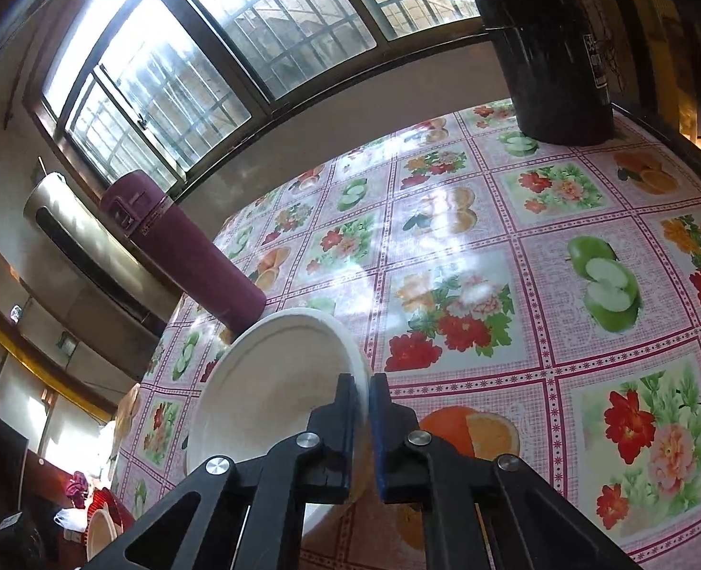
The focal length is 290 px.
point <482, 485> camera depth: 2.3 in
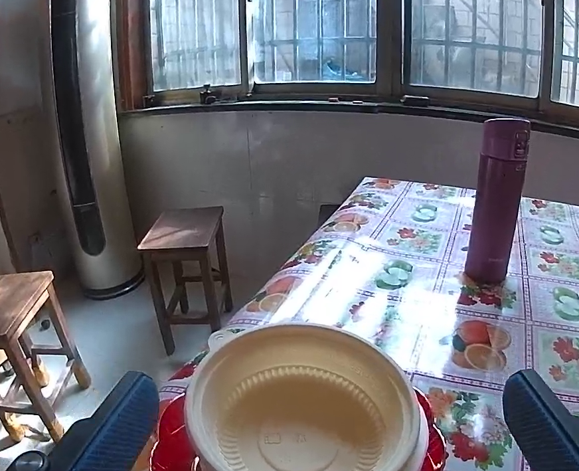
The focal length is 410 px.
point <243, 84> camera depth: 69.4 in
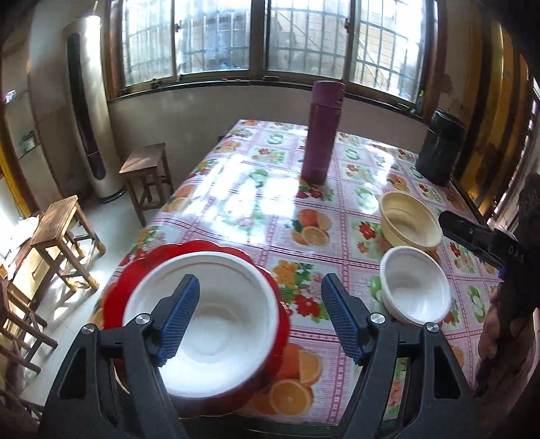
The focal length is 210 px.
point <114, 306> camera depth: 6.9 in
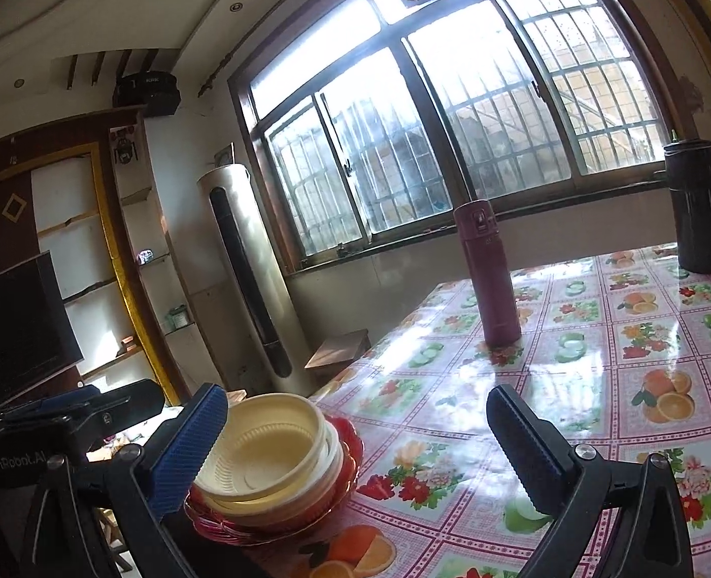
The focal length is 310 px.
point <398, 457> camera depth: 11.7 in
